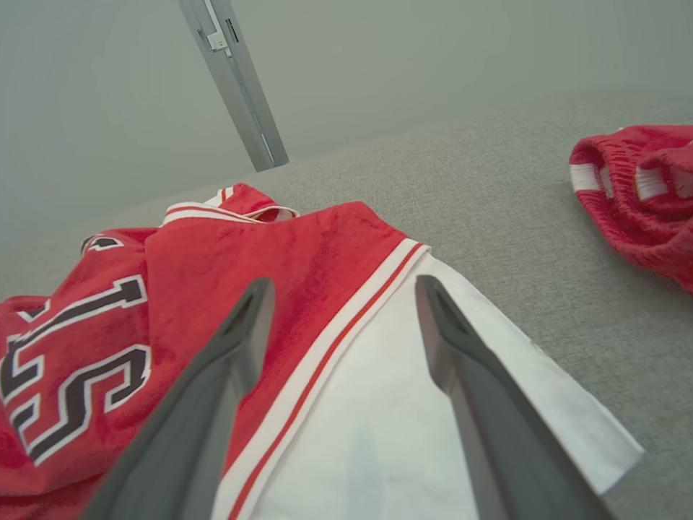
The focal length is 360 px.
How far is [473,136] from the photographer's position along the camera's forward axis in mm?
334

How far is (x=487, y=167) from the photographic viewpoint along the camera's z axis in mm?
280

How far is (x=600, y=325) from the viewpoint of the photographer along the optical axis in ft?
0.54

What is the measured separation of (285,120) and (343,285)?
1.868 ft

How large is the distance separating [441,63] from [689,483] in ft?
2.13

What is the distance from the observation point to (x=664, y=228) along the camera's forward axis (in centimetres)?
16.2

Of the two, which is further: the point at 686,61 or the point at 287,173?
the point at 686,61

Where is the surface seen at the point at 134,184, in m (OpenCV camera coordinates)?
(-0.439, -0.157, 0.724)

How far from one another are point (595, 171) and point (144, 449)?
0.26m

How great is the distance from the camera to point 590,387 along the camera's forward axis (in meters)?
0.15

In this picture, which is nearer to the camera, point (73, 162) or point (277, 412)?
point (277, 412)

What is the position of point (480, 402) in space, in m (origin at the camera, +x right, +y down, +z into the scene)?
(0.027, 0.028, 0.072)

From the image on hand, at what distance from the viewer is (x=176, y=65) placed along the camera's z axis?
1.934ft

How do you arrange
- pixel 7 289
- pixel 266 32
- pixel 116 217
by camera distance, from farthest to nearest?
pixel 266 32
pixel 116 217
pixel 7 289

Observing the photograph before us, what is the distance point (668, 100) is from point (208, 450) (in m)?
0.44

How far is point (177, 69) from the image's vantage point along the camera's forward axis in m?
0.59

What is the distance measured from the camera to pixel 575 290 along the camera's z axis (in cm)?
17.9

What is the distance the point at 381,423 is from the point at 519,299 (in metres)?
0.09

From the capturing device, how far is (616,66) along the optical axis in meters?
0.62

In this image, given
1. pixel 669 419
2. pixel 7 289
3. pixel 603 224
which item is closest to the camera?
pixel 669 419

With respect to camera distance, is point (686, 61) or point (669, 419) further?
point (686, 61)

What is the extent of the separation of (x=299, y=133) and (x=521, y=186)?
20.83 inches

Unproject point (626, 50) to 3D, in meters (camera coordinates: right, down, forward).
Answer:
(0.476, -0.355, 0.602)
